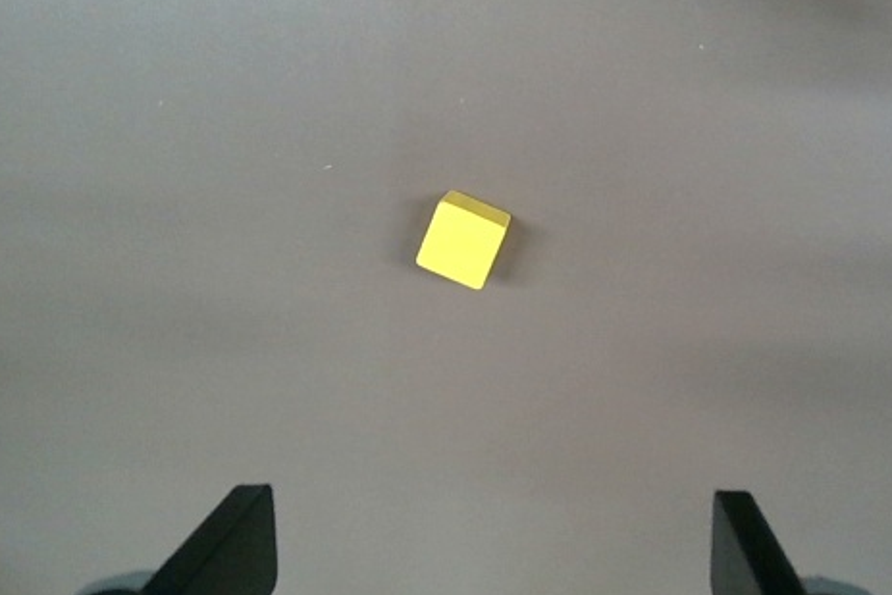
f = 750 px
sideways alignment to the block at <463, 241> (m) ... 0.046 left
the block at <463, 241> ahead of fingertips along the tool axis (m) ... 0.356
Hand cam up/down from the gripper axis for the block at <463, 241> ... up
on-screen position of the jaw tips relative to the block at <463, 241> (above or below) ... below
